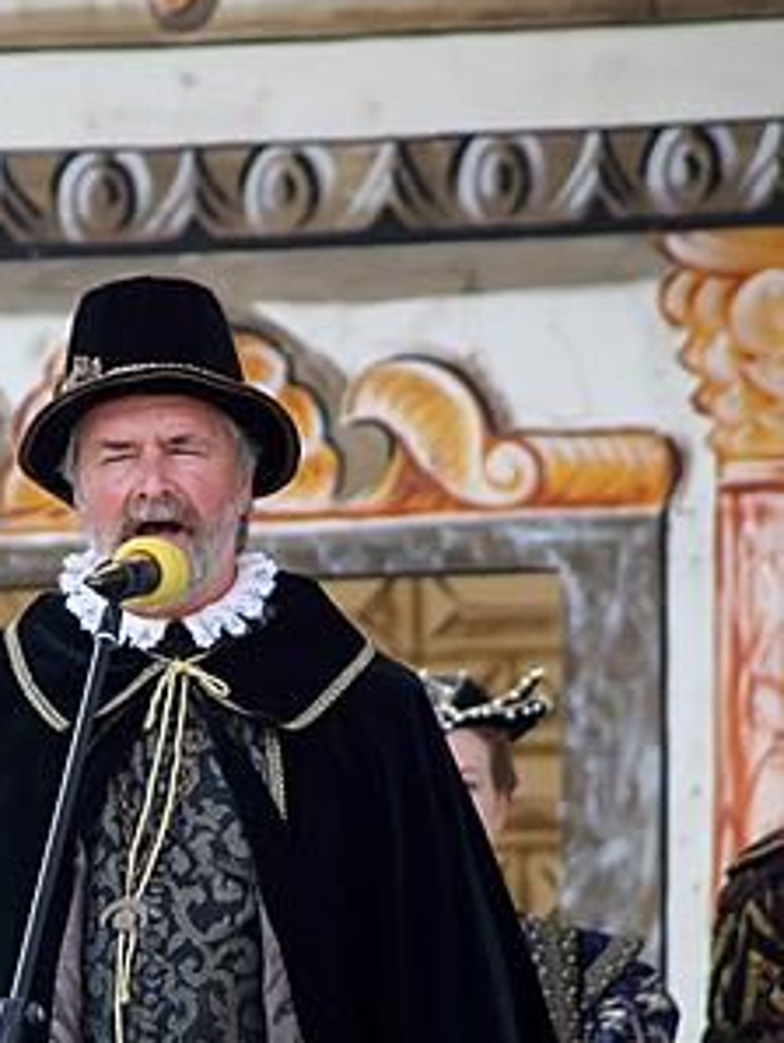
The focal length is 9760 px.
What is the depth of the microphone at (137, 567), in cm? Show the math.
Opposite edges: (85, 578), (190, 578)
Physical size across the view ~ 11.5 cm
Size in pixels = 190 - 85 = 105 px
Depth = focal length * physical size / size in pixels = 9760 * 11.5 / 105 = 1069.0 cm
